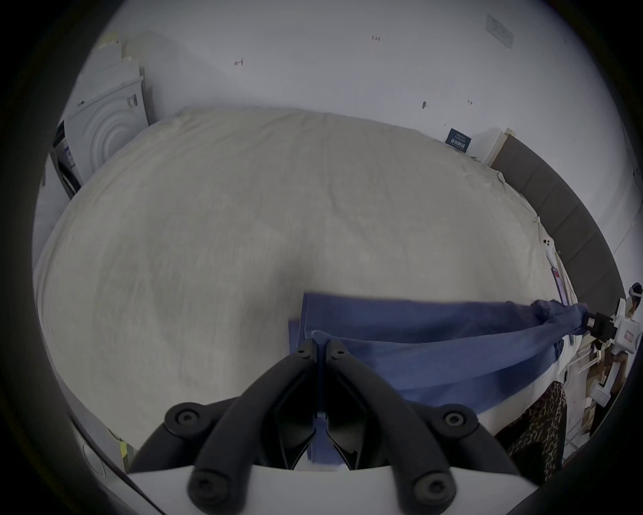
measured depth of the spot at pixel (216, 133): 0.44 metres
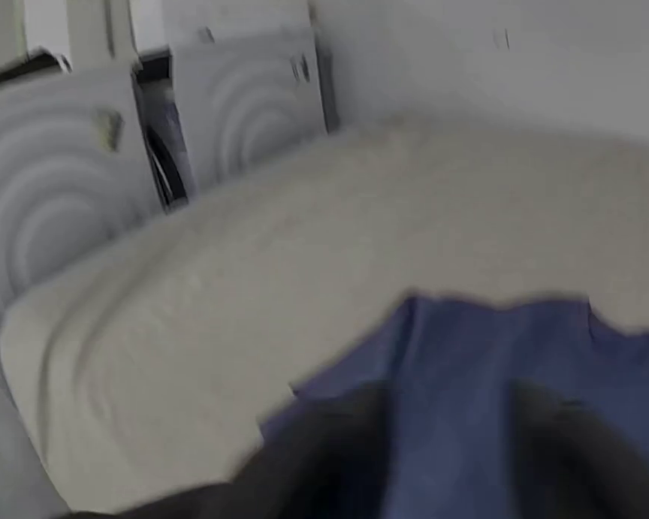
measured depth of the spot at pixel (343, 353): 0.42 metres
